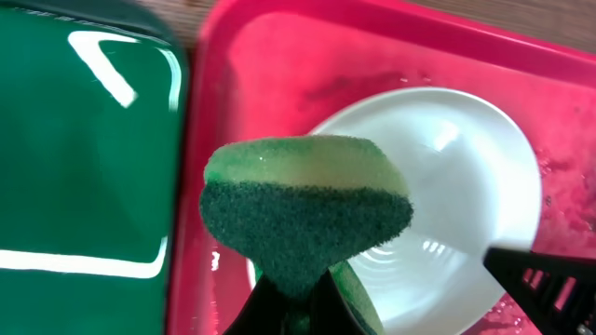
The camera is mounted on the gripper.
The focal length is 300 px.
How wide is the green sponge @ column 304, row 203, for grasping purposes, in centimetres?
4.4 centimetres or so.
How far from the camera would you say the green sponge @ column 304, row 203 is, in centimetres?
It's roughly 6.9 centimetres from the lens.
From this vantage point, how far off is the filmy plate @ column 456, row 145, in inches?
Looks like 7.6 inches.
